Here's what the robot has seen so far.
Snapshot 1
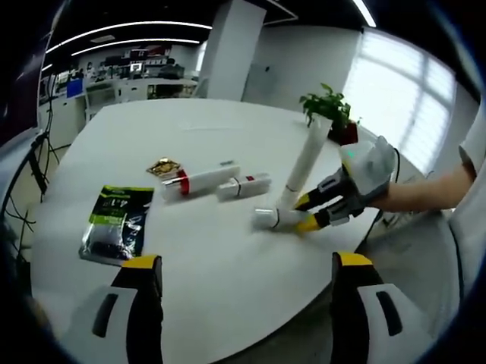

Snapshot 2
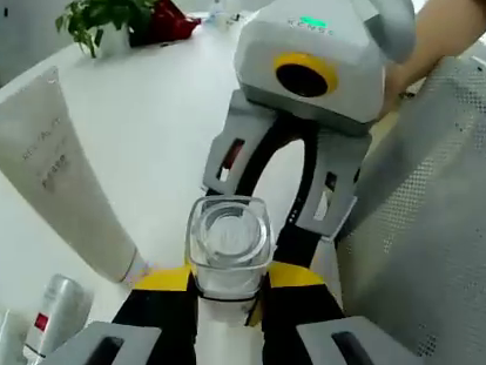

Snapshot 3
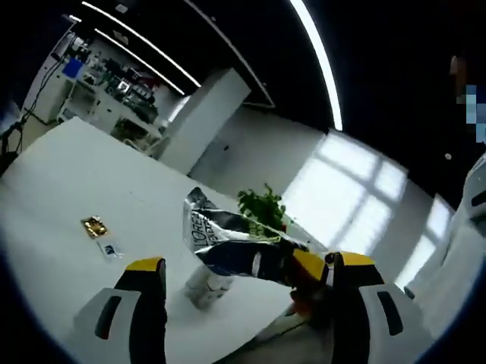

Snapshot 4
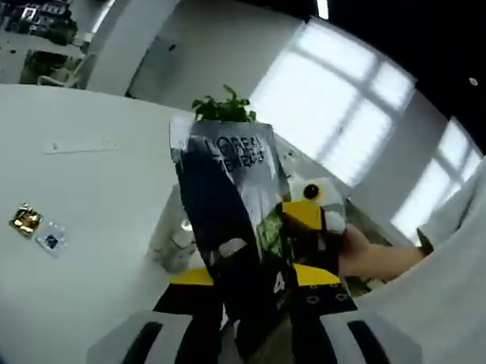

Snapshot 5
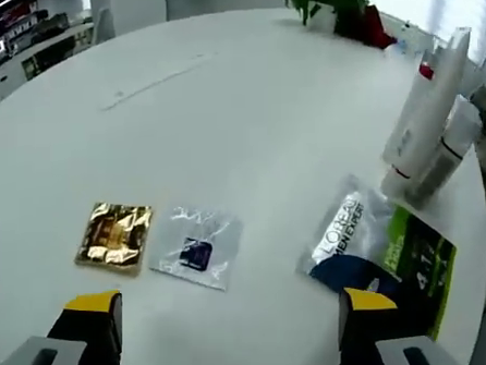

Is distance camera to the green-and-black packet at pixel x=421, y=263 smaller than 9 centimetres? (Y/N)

N

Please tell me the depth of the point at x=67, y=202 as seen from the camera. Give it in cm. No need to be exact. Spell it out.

nineteen centimetres

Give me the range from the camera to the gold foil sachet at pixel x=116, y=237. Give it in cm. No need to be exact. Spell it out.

seventeen centimetres

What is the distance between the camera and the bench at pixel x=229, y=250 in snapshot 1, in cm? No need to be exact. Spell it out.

twenty-two centimetres

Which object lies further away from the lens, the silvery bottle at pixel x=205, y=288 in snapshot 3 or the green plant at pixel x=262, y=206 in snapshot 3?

the green plant

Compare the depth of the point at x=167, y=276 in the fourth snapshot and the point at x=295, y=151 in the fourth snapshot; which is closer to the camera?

the point at x=167, y=276 in the fourth snapshot

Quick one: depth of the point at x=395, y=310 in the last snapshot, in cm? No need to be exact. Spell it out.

seven centimetres

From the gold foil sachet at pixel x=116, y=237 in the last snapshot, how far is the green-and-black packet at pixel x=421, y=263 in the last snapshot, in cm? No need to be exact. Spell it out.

twenty-eight centimetres

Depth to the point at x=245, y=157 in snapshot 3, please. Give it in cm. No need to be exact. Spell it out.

three hundred thirty-four centimetres

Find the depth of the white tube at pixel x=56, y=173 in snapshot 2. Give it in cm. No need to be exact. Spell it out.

ten centimetres

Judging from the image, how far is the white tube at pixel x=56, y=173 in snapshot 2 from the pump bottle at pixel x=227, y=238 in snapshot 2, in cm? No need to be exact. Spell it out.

nine centimetres

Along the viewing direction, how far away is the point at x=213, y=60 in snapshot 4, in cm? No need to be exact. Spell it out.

two hundred fifty-seven centimetres

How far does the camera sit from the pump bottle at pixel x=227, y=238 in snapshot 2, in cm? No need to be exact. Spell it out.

eight centimetres

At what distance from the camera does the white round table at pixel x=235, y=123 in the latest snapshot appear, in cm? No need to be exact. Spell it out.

twenty-eight centimetres

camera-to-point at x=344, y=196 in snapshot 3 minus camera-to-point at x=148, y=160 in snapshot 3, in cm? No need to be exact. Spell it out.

one hundred twenty-three centimetres

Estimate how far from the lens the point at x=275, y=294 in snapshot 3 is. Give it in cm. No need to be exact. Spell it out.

fifty-four centimetres

